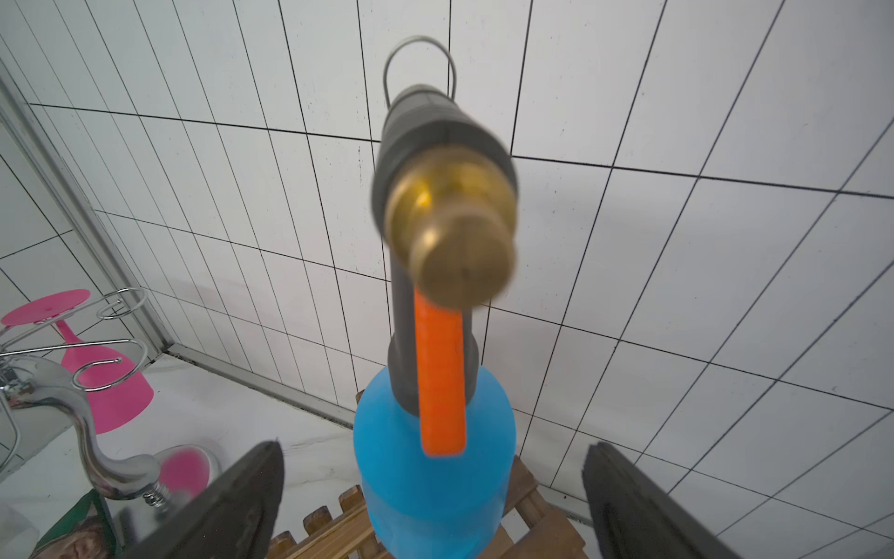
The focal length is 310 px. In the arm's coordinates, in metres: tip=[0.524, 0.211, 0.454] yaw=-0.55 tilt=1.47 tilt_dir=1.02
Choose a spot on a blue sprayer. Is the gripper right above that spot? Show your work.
Blue sprayer: pixel (387, 460)
Spot straight below the gripper: (436, 458)
Gap right in the picture: about -0.023 m
Gap up in the picture: about 0.033 m
Picture right, in the arm's axes = (cos(yaw), sin(yaw)) = (cos(-0.55), sin(-0.55)) = (0.853, -0.523)
Picture up, in the arm's axes = (-sin(yaw), cos(yaw)) = (0.523, 0.853)
Move = gap right * picture right + gap up * picture up = -0.023 * (0.853, -0.523) + 0.033 * (0.523, 0.853) = (-0.002, 0.040) m
Target = tip + move = (0.524, 0.211) + (-0.002, 0.040) = (0.522, 0.251) m
Length of the move = sqrt((-0.002)^2 + 0.040^2) = 0.040 m
Lined up (within 0.02 m)? 0.040 >= 0.02, so no
